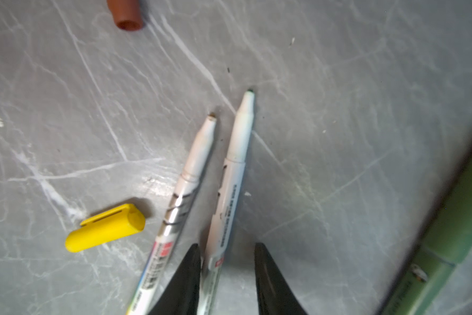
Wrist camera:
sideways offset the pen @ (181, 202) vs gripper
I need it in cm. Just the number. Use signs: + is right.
-2.3
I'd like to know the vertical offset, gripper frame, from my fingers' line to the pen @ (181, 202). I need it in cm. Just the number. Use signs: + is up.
2.4
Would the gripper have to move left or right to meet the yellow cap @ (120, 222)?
left
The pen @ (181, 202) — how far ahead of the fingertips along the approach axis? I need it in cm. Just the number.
0.9
